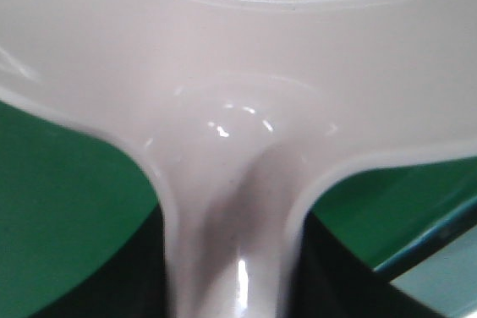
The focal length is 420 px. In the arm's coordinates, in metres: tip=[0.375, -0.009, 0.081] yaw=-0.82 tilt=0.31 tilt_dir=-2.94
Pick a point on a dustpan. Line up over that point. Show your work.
Dustpan: at (225, 274)
Where the gripper would land: (231, 223)
Gap right in the image ≈ 0.002 m
Gap up in the image ≈ 0.006 m, after correcting for the viewing angle (in raw pixels, the point is below the landing spot)
Image right, in the arm's axes = (cos(yaw), sin(yaw)) = (cos(-0.82), sin(-0.82)) = (0.682, -0.731)
Image up, in the arm's axes = (-sin(yaw), cos(yaw)) = (0.731, 0.682)
Move = gap right * image right + gap up * image up = 0.002 * (0.682, -0.731) + 0.006 * (0.731, 0.682) = (0.006, 0.003) m
New position = tip + move = (0.375, -0.009) + (0.006, 0.003) = (0.381, -0.006) m
Length of the move = sqrt(0.006^2 + 0.003^2) = 0.007 m
Lined up to begin with (within 0.02 m)? 0.007 < 0.02, so yes
